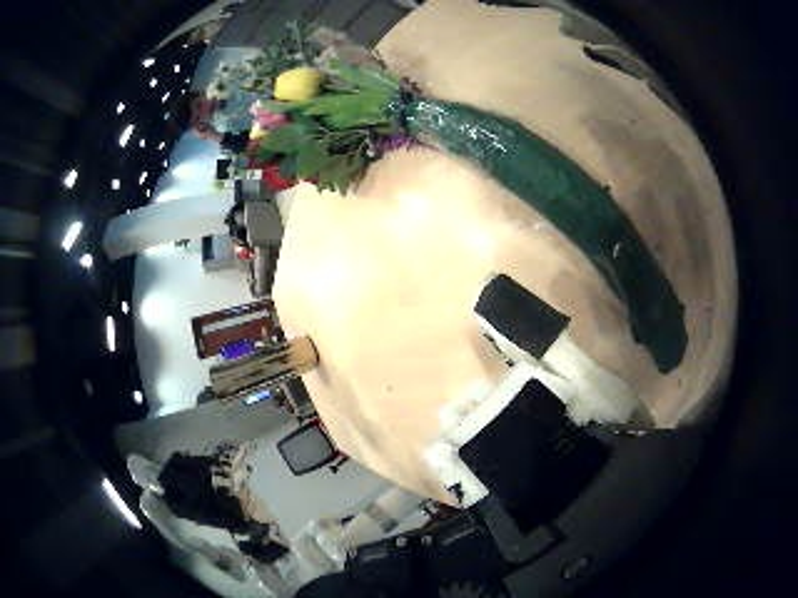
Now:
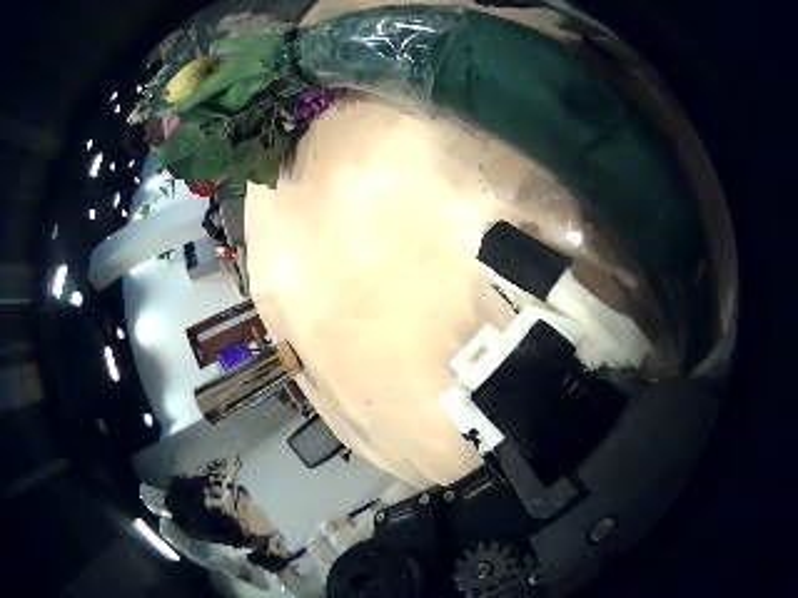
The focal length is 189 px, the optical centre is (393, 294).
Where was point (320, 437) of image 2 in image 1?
[311, 445]
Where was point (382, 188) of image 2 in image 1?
[438, 214]
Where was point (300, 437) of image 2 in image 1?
[290, 443]
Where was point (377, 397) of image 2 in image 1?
[400, 384]
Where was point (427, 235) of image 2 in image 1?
[466, 247]
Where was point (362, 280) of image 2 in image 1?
[410, 277]
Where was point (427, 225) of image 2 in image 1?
[467, 241]
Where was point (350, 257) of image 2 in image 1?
[403, 260]
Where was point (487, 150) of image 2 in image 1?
[508, 200]
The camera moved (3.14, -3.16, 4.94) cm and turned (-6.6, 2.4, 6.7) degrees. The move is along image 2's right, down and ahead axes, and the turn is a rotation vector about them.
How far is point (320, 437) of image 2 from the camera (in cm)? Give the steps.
Same point in image 1: (311, 445)
Lens distortion: too large to triangulate
Depth ~ 155.0 cm
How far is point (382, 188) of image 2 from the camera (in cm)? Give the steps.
Same point in image 1: (438, 214)
Lens distortion: too large to triangulate
Depth ~ 10.5 cm
